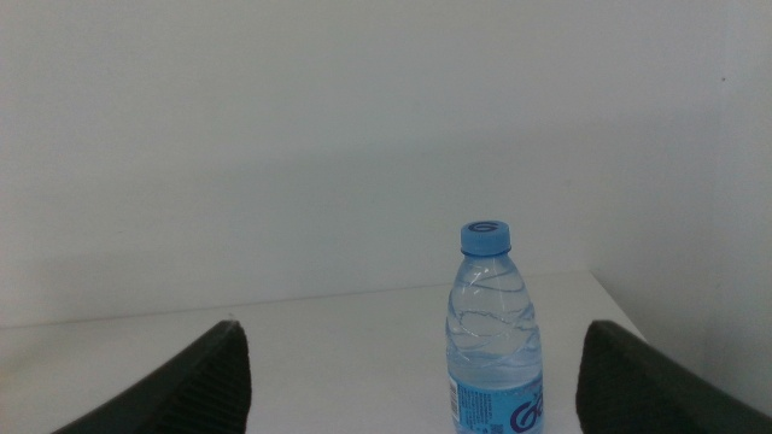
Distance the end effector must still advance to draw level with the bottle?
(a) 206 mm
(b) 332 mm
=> (a)
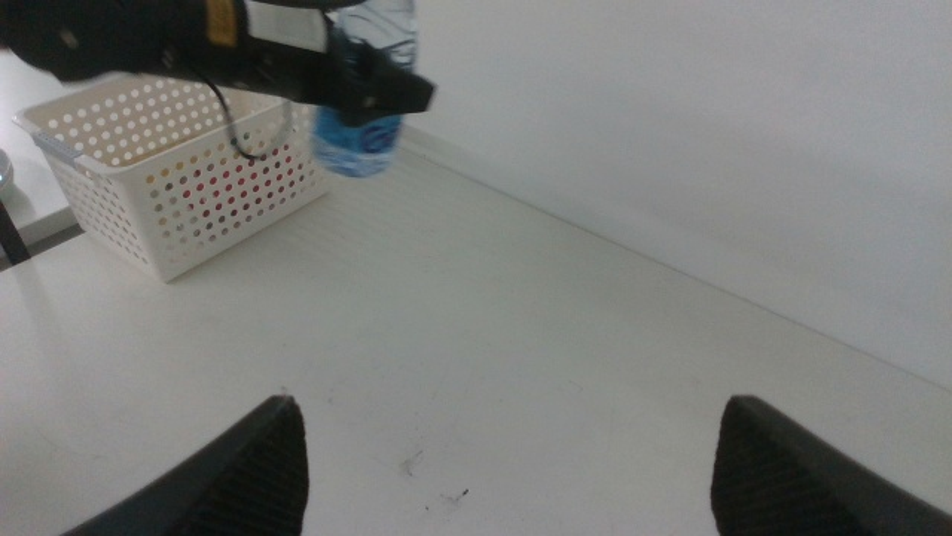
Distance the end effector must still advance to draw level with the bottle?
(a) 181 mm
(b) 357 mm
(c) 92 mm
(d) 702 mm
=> (b)
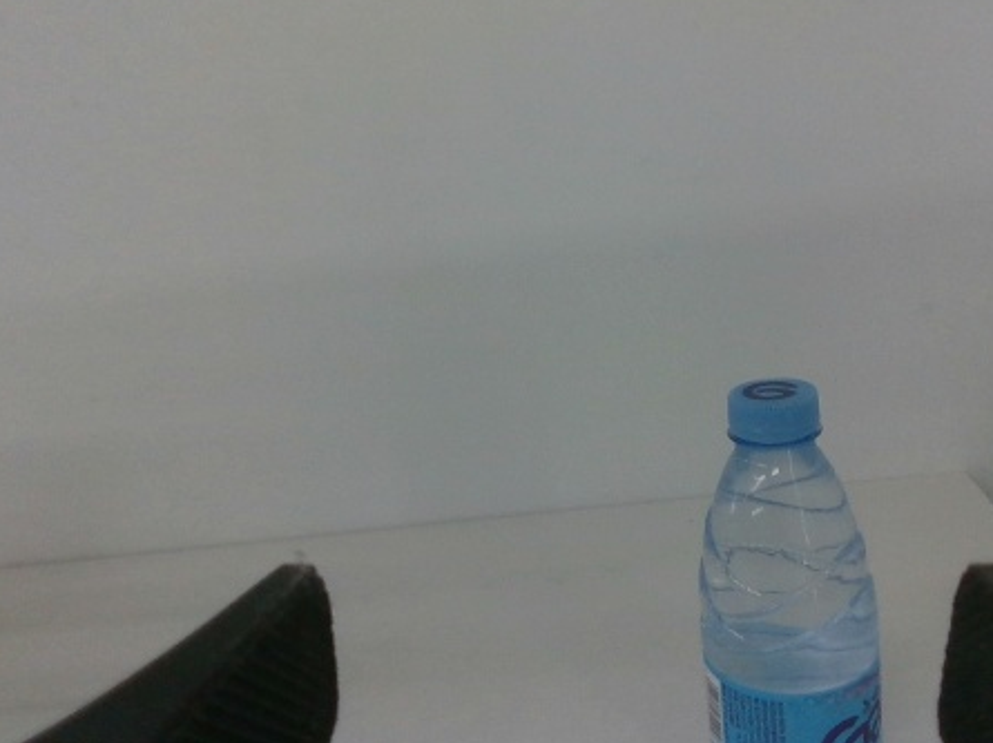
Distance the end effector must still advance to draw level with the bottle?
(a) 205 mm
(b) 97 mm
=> (a)
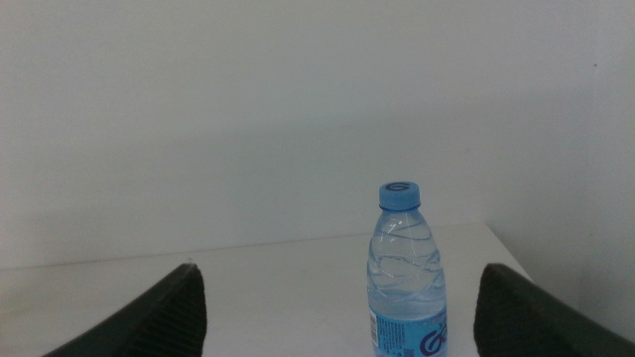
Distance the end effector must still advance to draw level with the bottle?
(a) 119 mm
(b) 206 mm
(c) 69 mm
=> (b)
